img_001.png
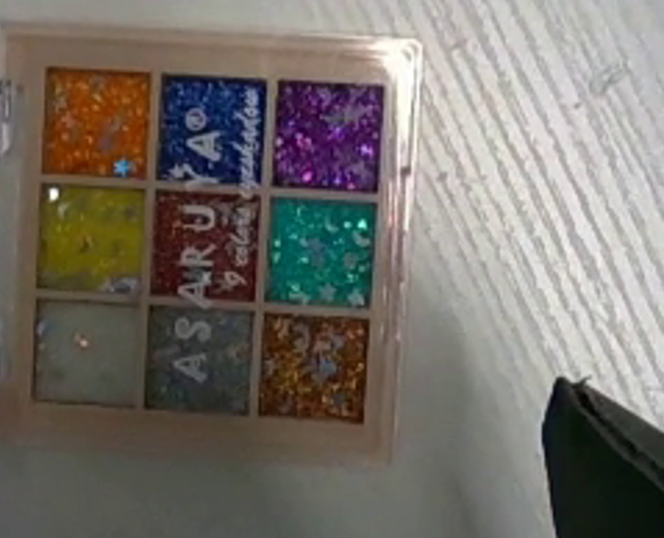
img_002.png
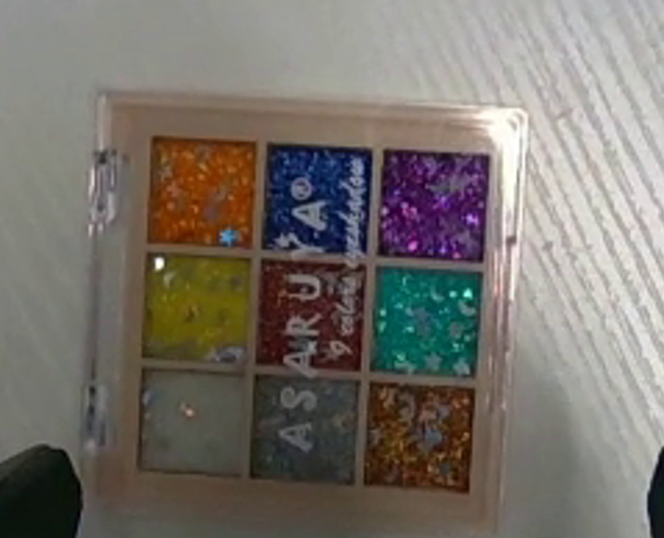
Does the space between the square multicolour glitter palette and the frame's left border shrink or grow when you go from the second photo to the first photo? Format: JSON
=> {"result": "shrink"}
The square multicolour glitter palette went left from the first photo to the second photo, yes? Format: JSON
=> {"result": "no"}
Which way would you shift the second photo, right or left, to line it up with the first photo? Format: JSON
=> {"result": "left"}
